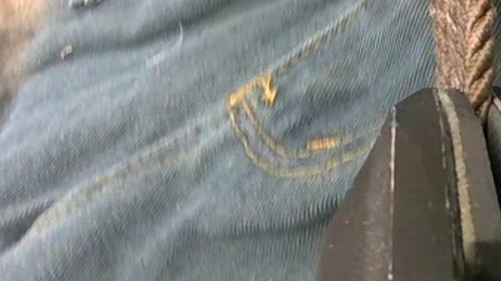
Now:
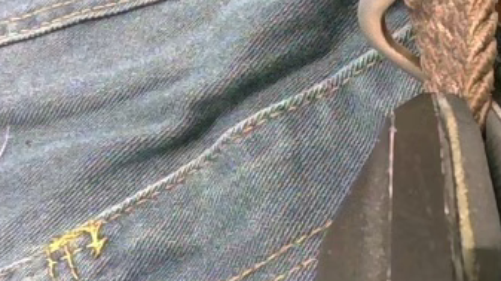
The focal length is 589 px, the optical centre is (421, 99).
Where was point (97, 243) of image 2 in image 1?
[270, 94]
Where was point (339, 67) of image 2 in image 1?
out of view
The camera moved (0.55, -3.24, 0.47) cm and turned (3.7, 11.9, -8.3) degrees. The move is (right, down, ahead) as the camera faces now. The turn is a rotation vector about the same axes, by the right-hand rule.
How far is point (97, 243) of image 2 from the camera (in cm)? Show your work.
In image 1: (270, 94)
Lens distortion: small
With the camera's turn undone = (270, 94) rotated by (-3.7, -11.9, 8.3) degrees = (130, 100)
Parallax in y = 100 - 243 = -143 px
Pixels from centre = 100 - 99 = 1 px
Depth = (focal length × move down - pixels from centre × move ahead) / parallax = (589 × (-3.24) - 1 × 0.47) / (-143) = (-1908.36 - 0.47) / (-143) = -1908.83 / (-143) = 13.3 cm
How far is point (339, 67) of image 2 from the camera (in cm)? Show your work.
In image 1: out of view, so can't triangulate
Estimated depth ≈ 13.4 cm
